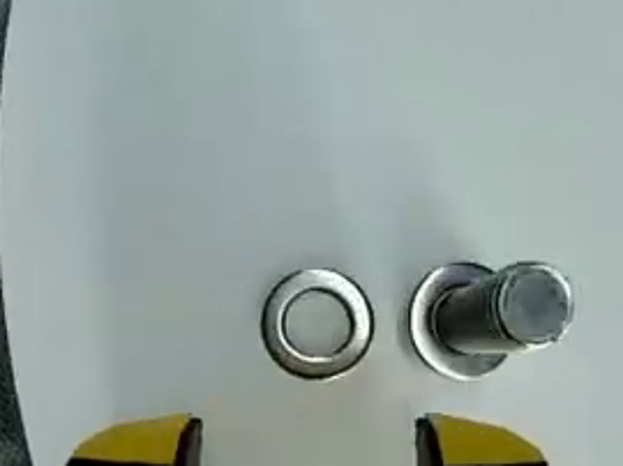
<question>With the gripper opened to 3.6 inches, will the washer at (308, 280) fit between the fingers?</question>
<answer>yes</answer>
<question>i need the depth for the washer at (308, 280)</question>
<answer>6.4 inches</answer>
